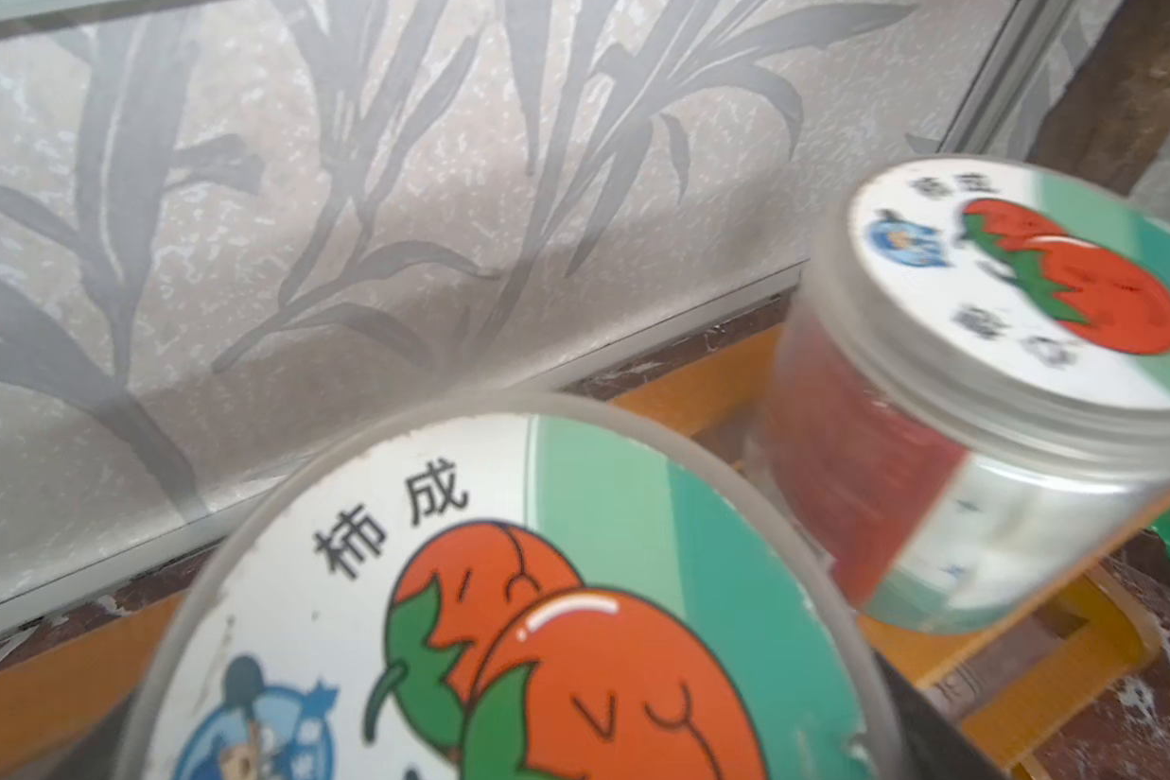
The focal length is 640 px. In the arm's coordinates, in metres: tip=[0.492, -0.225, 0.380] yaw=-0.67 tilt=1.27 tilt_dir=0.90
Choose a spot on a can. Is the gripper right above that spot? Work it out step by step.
Can: at (514, 644)
Going straight down, the gripper lands at: (520, 656)
Error right in the image ≈ -0.002 m
Error up in the image ≈ -0.008 m
Image right, in the arm's axes = (cos(yaw), sin(yaw)) = (cos(-0.67), sin(-0.67)) = (0.784, -0.621)
Image up, in the arm's axes = (-sin(yaw), cos(yaw)) = (0.621, 0.784)
Move = error right × image right + error up × image up = -0.002 × (0.784, -0.621) + (-0.008) × (0.621, 0.784) = (-0.007, -0.005) m
Goal = tip + move = (0.492, -0.225) + (-0.007, -0.005) = (0.485, -0.230) m
Distance to move = √((-0.007)² + (-0.005)²) = 0.009 m
Lined up (within 0.02 m)? 0.009 < 0.02, so yes
